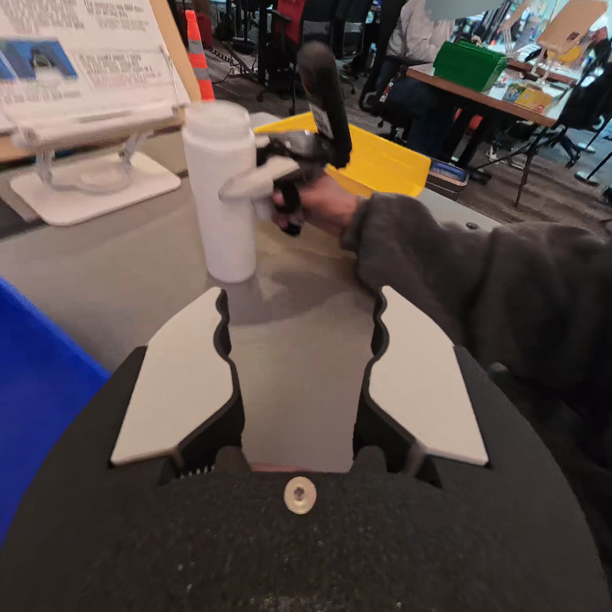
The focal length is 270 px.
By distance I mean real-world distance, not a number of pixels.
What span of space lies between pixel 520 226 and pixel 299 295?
301mm

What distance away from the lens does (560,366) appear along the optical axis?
1.108 feet

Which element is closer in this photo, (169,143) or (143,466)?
(143,466)

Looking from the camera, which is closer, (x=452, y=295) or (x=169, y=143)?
(x=452, y=295)

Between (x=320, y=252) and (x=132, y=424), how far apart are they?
426 mm

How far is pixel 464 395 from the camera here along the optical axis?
2.84 inches

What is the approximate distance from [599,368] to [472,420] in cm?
37.9

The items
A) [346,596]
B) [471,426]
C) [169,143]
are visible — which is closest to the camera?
[346,596]

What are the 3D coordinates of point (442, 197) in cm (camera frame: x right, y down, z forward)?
(33.6, -26.6, 66.9)

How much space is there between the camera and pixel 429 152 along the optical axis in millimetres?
1981

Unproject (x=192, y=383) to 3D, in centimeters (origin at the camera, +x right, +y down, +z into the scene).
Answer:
(-3.2, 2.2, 7.5)

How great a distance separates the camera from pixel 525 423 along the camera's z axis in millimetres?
65

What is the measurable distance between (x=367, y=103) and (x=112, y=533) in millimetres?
2582

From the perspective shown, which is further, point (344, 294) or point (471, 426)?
point (344, 294)

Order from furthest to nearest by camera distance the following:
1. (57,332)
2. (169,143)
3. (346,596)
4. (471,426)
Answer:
(169,143), (57,332), (471,426), (346,596)

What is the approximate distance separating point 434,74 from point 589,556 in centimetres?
192.8

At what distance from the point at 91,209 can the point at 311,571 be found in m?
0.56

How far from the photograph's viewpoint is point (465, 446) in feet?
0.20

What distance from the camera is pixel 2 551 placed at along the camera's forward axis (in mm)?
45

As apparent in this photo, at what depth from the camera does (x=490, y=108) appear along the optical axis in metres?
1.38

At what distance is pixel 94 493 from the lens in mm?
52

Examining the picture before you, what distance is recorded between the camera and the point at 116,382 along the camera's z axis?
7.5cm

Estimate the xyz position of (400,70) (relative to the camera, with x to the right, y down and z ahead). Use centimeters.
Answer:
(61.8, -154.3, 178.3)
